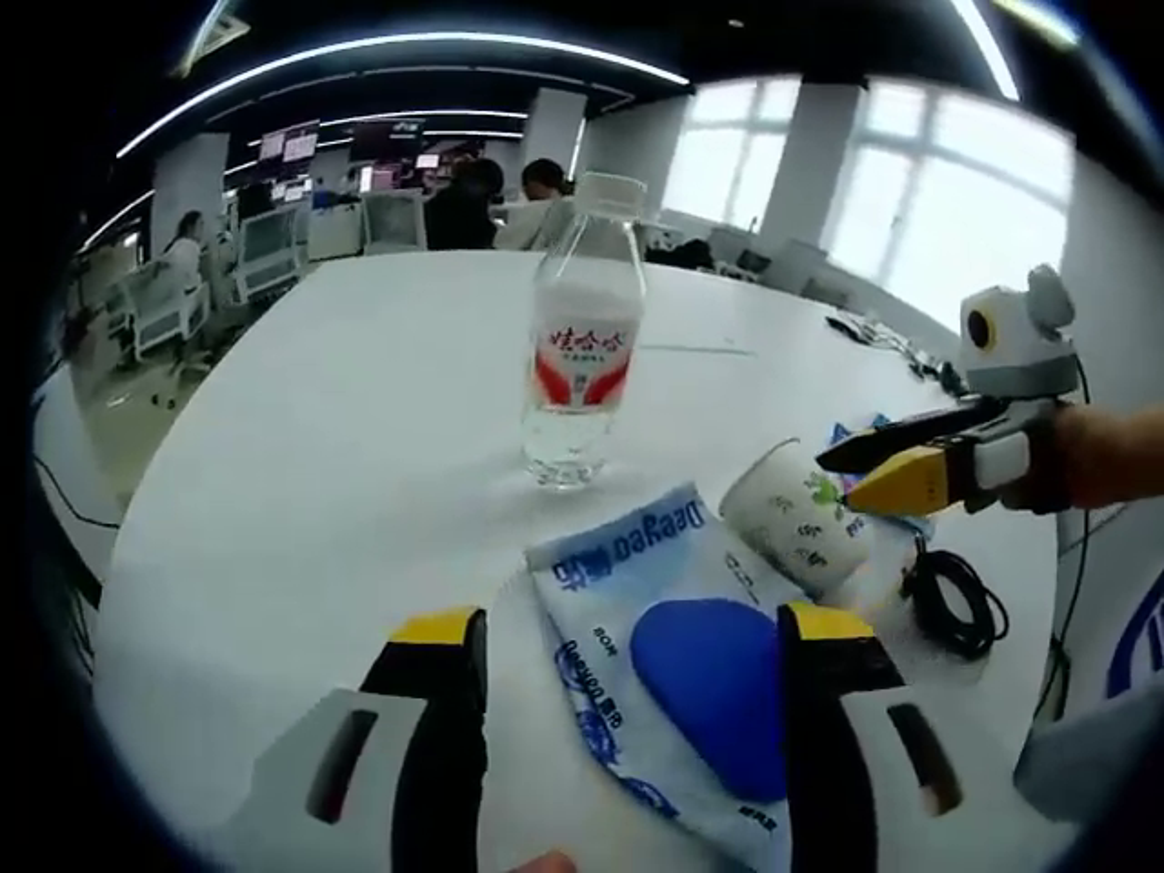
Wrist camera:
If a gripper meant to grasp the leftmost of the paper cup or the bottle located at (588, 282) in the image slipped onto the other one, which did it end up grasping?
the paper cup
If the paper cup is tapped gently on its right side as the camera sees it, so it shifts a bit, are the bottle located at (588, 282) and the paper cup further apart or closer together afterwards?
closer together
If rows were numbered upward starting from the bottom edge, which of the bottle located at (588, 282) or the blue-and-white wipes pack would be in a higher-numbered row?
the bottle
